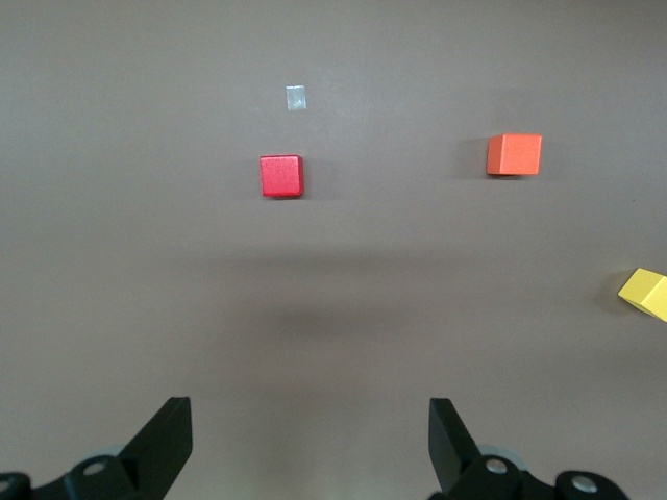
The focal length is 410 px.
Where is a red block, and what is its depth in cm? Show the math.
Location: (281, 171)
Edge pixels: (261, 176), (302, 176)
Apparent size = 302 − 261 = 41 px
True size ≈ 5.2 cm
Distance = focal length × true size ÷ apparent size = 410 × 5.2 ÷ 41 = 52.0 cm
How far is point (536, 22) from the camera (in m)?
0.510
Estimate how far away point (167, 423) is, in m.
0.132
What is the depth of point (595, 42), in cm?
51.6
